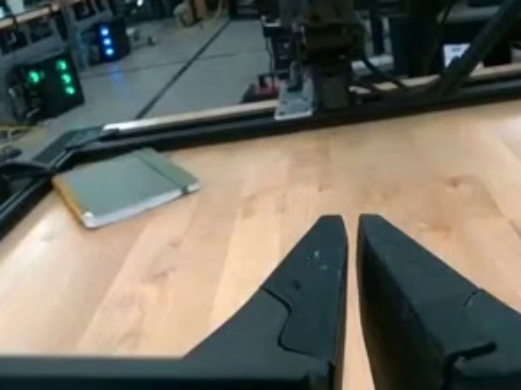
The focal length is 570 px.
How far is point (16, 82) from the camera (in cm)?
460.8
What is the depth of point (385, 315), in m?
0.08
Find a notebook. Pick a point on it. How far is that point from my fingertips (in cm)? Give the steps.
Where the fingertips would meet: at (349, 248), depth ≈ 11.0 cm
Notebook: at (112, 187), depth ≈ 65.7 cm
Ahead = object depth - fingertip depth = 65.7 - 11.0 = 54.7 cm
Right of the fingertips ≈ -22.1 cm
Down from the fingertips ≈ 2.7 cm
Straight-line distance = √(ahead² + right² + down²) = √(54.7² + (-22.1)² + 2.7²) = 59.1 cm
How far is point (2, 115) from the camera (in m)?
4.58
